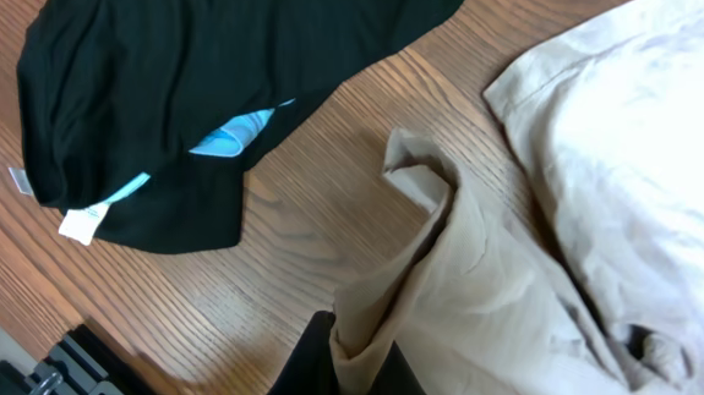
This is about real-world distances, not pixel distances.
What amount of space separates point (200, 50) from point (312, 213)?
0.151 metres

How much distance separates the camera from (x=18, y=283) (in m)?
0.356

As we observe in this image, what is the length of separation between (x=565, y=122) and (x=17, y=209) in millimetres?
463

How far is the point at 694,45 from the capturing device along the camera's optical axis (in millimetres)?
291

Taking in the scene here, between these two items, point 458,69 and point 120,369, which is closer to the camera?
point 458,69

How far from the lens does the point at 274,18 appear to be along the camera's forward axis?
0.954 feet

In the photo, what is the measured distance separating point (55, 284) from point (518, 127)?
1.362ft

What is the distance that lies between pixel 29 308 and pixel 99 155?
16.8cm

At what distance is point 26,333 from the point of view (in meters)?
0.358

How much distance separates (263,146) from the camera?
32.1 centimetres

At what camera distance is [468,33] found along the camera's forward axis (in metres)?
0.307

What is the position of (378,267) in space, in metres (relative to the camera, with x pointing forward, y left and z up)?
(0.323, -0.022, -0.056)

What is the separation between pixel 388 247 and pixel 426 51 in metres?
0.158

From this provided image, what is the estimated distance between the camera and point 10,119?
13.61 inches

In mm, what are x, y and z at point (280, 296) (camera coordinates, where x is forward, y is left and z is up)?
(334, 59, -83)

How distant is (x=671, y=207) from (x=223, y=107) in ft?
1.145

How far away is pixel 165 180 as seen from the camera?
31.6 centimetres

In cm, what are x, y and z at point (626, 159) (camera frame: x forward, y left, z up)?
(29.5, -20.7, 2.9)

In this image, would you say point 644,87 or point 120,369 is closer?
point 644,87

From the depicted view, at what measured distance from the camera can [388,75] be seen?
1.031ft

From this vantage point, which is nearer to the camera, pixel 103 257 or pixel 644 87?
pixel 644 87
